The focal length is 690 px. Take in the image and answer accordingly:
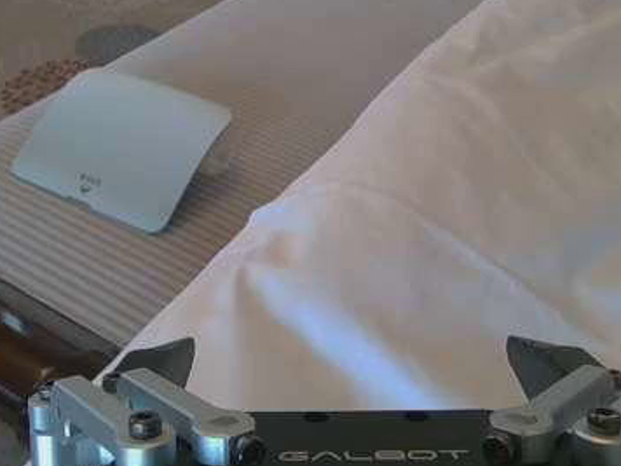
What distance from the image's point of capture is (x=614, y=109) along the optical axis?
1.735 feet

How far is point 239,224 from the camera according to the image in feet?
2.174

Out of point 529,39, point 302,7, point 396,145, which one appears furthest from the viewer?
point 302,7

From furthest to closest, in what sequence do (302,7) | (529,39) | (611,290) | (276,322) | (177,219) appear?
(302,7)
(177,219)
(529,39)
(611,290)
(276,322)

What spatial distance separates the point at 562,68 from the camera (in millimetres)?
557

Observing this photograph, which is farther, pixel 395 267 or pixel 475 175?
pixel 475 175

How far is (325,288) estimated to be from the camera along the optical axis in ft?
1.130

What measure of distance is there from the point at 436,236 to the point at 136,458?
27.5 centimetres

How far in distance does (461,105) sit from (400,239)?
0.481 ft

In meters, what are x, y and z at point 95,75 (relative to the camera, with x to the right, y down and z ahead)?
(-0.228, -0.167, 0.725)

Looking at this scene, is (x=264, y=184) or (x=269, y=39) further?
(x=269, y=39)

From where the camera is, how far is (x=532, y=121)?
18.89 inches

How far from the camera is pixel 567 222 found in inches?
16.28

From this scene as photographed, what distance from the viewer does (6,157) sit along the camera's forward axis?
72.0 cm

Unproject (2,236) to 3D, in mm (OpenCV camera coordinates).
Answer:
(-280, 3, 630)

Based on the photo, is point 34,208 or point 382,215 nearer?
point 382,215

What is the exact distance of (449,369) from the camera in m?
0.329

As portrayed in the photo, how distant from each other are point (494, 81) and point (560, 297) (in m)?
0.200

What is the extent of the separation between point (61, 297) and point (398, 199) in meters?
0.328

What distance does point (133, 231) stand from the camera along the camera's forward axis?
643mm

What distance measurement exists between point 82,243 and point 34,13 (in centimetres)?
153.1

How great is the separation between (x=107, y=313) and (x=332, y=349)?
30.1 centimetres

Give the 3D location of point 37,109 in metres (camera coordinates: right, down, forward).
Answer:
(-0.315, -0.143, 0.791)
